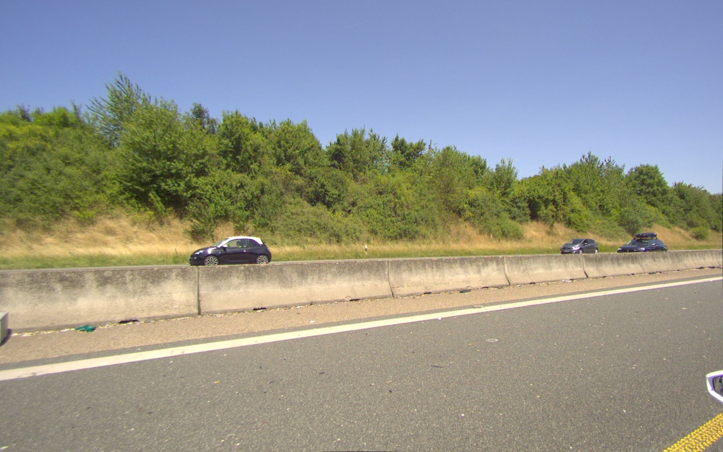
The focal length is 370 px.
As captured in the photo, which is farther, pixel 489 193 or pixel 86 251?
pixel 489 193

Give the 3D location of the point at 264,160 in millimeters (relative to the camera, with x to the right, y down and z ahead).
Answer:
(-9886, -6487, 36587)

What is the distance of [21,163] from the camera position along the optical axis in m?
23.1

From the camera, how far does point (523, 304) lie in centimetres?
725

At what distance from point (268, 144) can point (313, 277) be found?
2803cm

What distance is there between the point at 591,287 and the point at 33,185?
1160 inches

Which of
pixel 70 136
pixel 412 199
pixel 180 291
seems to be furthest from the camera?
pixel 412 199

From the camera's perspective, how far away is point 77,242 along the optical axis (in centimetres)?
2185

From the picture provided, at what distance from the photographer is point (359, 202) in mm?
35436

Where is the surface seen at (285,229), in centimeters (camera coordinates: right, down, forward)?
(-614, 4, 2888)

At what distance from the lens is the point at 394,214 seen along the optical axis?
35250 millimetres

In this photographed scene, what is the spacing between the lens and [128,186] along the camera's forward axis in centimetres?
2661

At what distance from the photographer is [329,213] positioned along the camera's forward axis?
32.9 m

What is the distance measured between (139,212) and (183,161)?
4.82 meters

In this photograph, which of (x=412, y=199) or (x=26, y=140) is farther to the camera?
(x=412, y=199)

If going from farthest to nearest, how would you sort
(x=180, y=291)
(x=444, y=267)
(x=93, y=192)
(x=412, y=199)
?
(x=412, y=199) > (x=93, y=192) > (x=444, y=267) > (x=180, y=291)

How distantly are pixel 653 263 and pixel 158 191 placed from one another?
97.4 ft

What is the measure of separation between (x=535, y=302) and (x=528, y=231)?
4240cm

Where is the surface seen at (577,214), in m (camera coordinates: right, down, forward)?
(31.83, -2.03, 55.40)

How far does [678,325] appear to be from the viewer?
596 centimetres

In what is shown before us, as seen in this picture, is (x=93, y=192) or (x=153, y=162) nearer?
(x=93, y=192)

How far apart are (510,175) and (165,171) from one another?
41098 mm

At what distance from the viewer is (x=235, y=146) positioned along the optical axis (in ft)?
104
